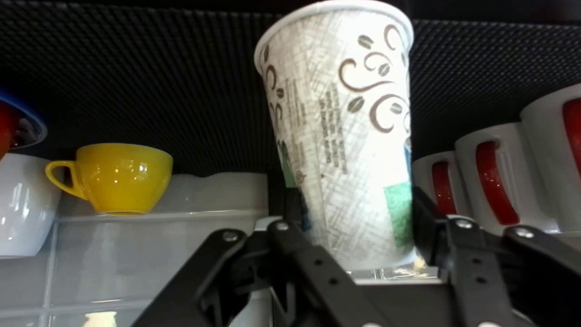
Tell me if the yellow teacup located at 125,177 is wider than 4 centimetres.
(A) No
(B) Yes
(B) Yes
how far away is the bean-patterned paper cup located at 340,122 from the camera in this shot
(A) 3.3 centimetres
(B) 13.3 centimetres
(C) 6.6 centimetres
(B) 13.3 centimetres
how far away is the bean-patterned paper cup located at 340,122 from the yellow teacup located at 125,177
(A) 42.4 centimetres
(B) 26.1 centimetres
(B) 26.1 centimetres
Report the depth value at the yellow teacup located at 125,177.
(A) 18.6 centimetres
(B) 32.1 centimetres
(B) 32.1 centimetres
